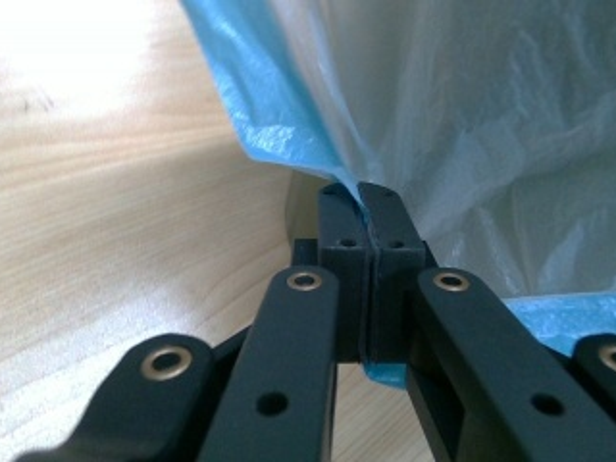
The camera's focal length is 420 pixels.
Looking through the camera, pixel [143, 174] is about 9 inches away.
Looking through the camera, pixel [410, 314] is about 3 inches away.
Looking through the camera, pixel [166, 156] is about 9 inches away.
